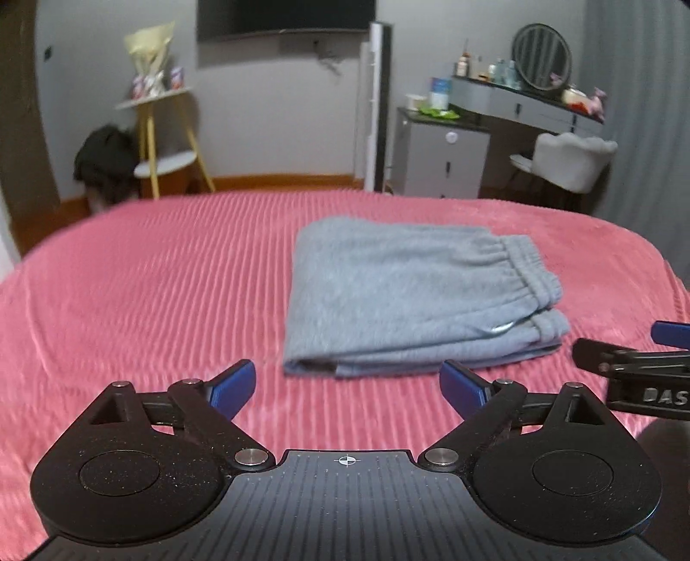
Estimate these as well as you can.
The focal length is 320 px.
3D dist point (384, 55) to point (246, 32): 2.5 ft
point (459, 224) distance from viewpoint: 1.8 ft
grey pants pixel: (410, 294)
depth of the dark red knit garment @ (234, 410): not in frame
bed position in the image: (130, 302)
